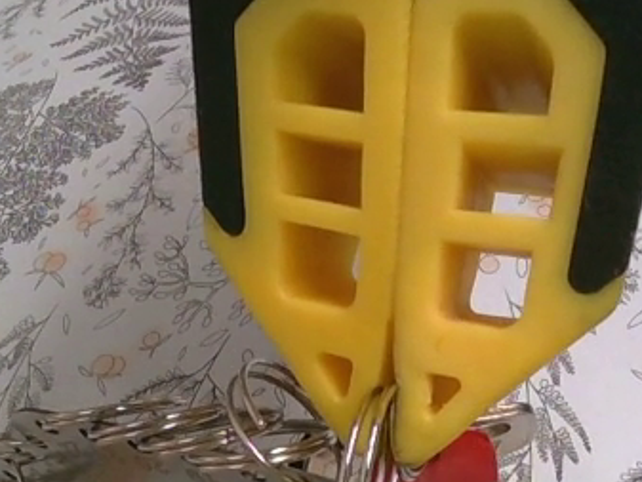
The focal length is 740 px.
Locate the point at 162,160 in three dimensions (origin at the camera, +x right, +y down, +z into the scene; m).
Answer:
(-0.075, -0.038, 0.363)

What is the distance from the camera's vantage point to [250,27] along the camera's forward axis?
0.086 meters

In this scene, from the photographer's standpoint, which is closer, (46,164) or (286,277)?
(286,277)

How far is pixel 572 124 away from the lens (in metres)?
0.075

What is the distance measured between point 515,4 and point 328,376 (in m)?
0.050

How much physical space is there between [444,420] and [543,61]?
0.044 meters

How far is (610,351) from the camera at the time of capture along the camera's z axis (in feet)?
0.804

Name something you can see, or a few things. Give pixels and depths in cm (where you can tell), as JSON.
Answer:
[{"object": "rings", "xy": [130, 441]}, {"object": "red-headed key", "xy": [471, 465], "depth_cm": 11.2}]

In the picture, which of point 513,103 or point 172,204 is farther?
point 172,204

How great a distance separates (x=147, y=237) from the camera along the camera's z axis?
329 millimetres

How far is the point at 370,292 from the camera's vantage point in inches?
3.51

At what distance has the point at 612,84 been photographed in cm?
7.2

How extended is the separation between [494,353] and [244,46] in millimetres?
46

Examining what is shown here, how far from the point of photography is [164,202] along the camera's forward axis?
34.3 centimetres

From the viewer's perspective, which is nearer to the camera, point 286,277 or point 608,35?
point 608,35

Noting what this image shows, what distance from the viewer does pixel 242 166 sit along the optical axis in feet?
0.300

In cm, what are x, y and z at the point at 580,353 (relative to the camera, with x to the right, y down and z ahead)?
(8.9, 3.8, 24.7)

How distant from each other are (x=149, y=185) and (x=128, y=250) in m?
0.040
